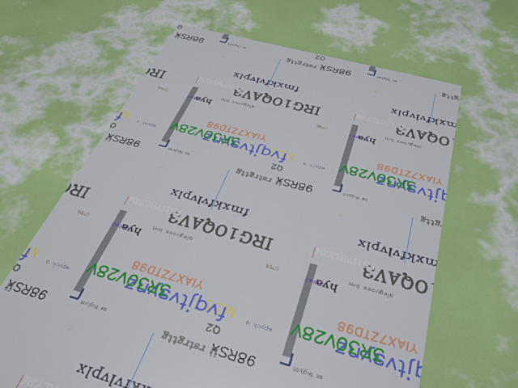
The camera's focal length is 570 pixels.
the spot at (x=336, y=196) camera range - 331 millimeters.
farther target (the spot at (x=196, y=133), the spot at (x=57, y=330)) - The spot at (x=196, y=133).
nearer item, the spot at (x=193, y=210) vs the spot at (x=213, y=25) - The spot at (x=193, y=210).
the spot at (x=159, y=96) distance to camera - 379 millimeters.
the spot at (x=308, y=38) z-depth - 423 millimeters.
